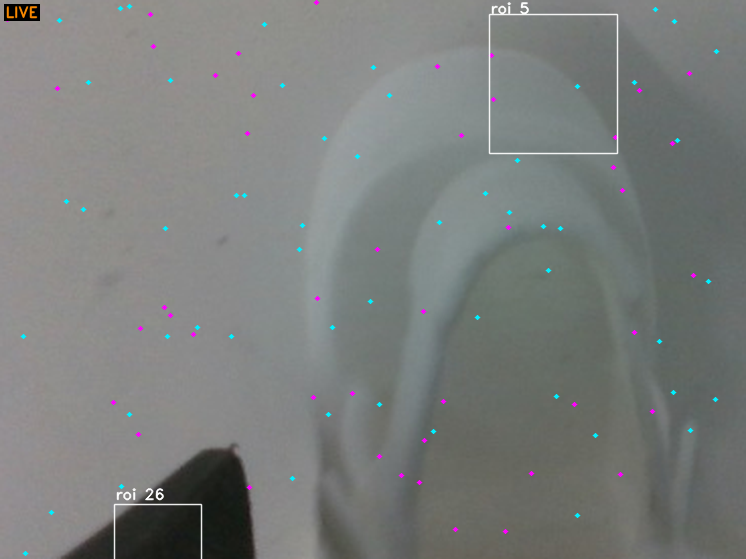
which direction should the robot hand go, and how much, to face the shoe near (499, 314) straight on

left 5mm; up 16mm

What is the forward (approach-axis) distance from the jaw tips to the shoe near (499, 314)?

~23mm

